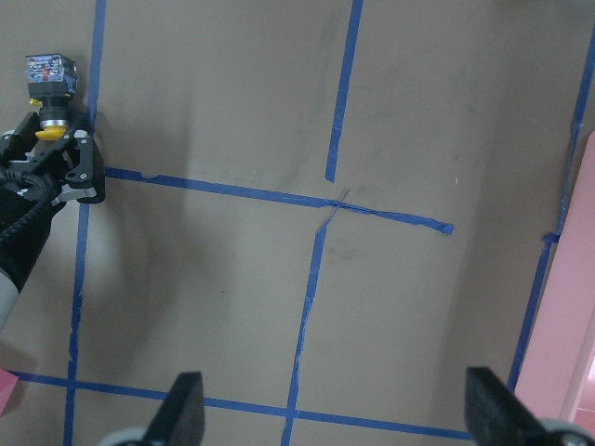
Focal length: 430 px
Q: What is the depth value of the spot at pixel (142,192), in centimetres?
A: roughly 43.8 centimetres
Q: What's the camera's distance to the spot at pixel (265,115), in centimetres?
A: roughly 42.6 centimetres
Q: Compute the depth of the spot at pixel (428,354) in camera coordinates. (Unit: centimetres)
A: roughly 46.7 centimetres
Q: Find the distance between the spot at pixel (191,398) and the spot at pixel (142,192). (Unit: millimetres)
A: roughly 342 millimetres
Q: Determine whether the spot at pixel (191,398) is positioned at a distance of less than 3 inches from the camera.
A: no
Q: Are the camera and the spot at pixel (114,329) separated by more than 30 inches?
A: no
